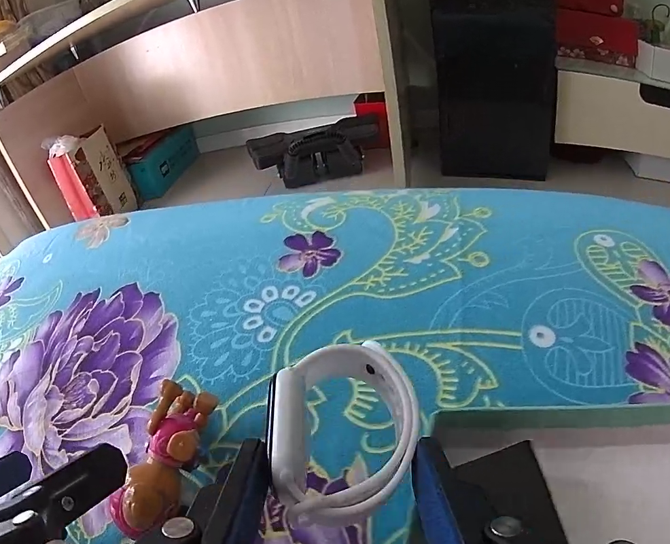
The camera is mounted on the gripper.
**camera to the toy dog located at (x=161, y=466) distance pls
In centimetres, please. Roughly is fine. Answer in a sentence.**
The z-distance from the camera to the toy dog located at (x=161, y=466) is 15 cm.

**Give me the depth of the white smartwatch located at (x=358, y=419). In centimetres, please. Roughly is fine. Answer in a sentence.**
The camera sees the white smartwatch located at (x=358, y=419) at a depth of 19 cm.

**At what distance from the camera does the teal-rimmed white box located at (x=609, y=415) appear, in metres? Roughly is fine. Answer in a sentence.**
Relative to the camera, the teal-rimmed white box located at (x=609, y=415) sits at a depth of 0.14 m.

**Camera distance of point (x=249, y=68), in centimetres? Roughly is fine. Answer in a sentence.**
From where the picture was taken, point (x=249, y=68) is about 125 cm away.

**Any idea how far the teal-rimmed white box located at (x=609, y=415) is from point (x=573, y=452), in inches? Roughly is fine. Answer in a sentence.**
Taking depth into account, the teal-rimmed white box located at (x=609, y=415) and point (x=573, y=452) are 1 in apart.

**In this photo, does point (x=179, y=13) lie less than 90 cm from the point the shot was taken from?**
no

